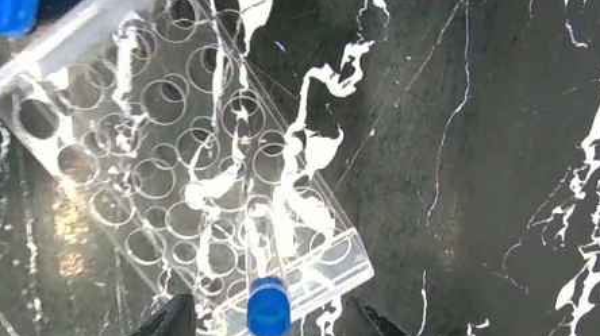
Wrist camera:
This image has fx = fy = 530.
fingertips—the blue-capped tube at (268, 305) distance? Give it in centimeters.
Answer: 0.3 cm.
